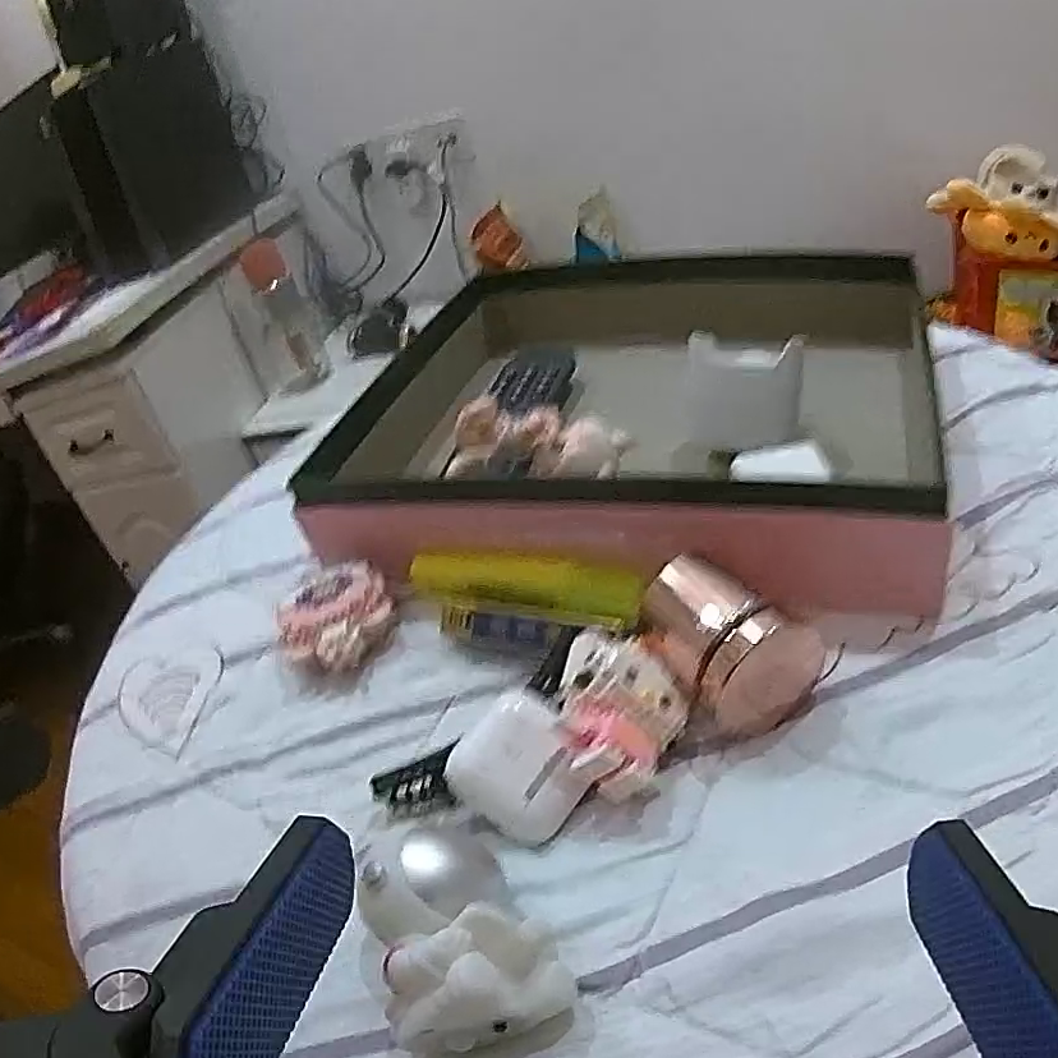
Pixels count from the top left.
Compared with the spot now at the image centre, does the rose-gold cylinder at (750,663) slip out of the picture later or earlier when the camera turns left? earlier
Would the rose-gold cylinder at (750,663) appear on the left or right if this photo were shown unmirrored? right
